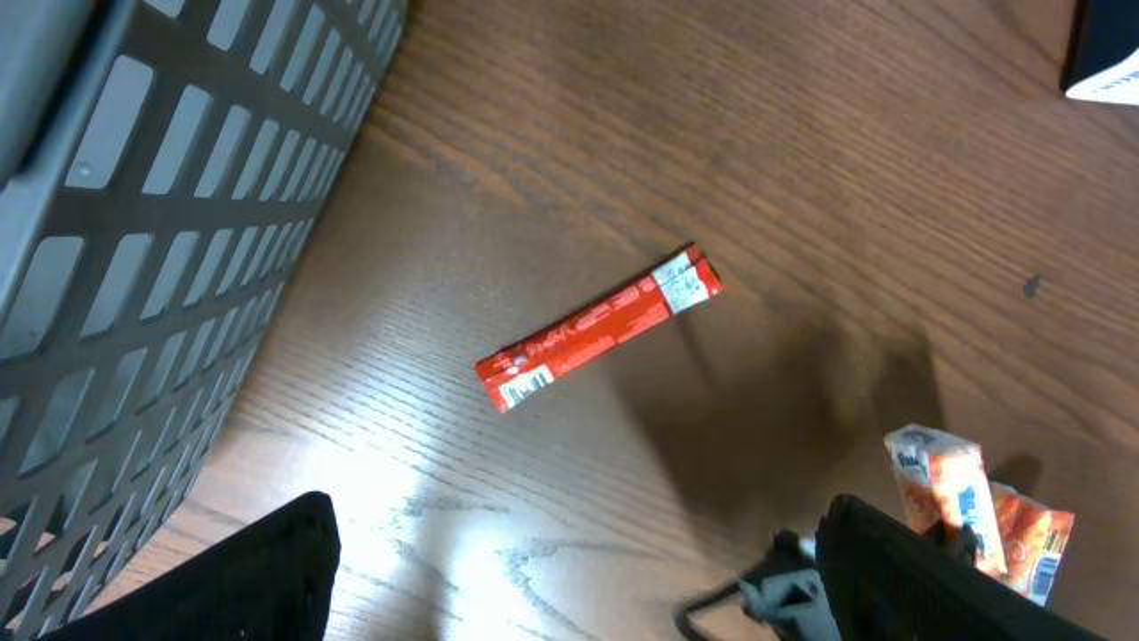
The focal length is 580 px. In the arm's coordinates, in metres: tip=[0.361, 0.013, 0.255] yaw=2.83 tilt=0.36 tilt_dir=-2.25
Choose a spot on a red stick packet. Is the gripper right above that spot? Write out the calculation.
Red stick packet: at (673, 285)
Spot straight below the gripper: (514, 322)
Error right in the image ≈ 0.097 m
Error up in the image ≈ 0.024 m
Image right, in the arm's axes = (cos(yaw), sin(yaw)) = (cos(2.83), sin(2.83)) = (-0.952, 0.307)
Image up, in the arm's axes = (-sin(yaw), cos(yaw)) = (-0.307, -0.952)
Move = error right × image right + error up × image up = 0.097 × (-0.952, 0.307) + 0.024 × (-0.307, -0.952) = (-0.100, 0.007) m
Target = tip + move = (0.361, 0.013) + (-0.100, 0.007) = (0.261, 0.020) m
Distance to move = √((-0.100)² + 0.007²) = 0.100 m
Lined up (within 0.02 m)? 0.100 ≥ 0.02, so no
